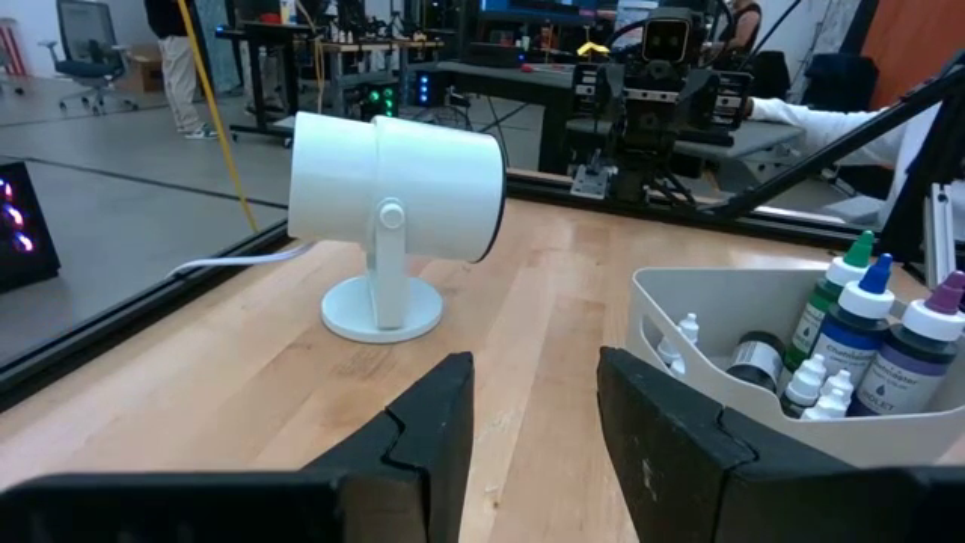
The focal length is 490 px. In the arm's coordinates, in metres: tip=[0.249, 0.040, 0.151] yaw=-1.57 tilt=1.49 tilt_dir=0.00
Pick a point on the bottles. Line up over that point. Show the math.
Bottles: pixel (852, 340)
Spot straight below the gripper: below the image
Offset right in the image: about 0.232 m
Offset up in the image: about 0.174 m
Image right, in the arm's axes = (cos(yaw), sin(yaw)) = (cos(-1.57), sin(-1.57)) = (0.001, -1.000)
Image up, in the arm's axes = (-sin(yaw), cos(yaw)) = (1.000, 0.001)
Move = offset right * image right + offset up * image up = 0.232 * (0.001, -1.000) + 0.174 * (1.000, 0.001) = (0.174, -0.232) m
New position = tip + move = (0.249, 0.040) + (0.174, -0.232) = (0.423, -0.192) m
Distance to move = sqrt(0.174^2 + (-0.232)^2) = 0.290 m
Lined up before moving (within 0.02 m)? 0.290 >= 0.02, so no
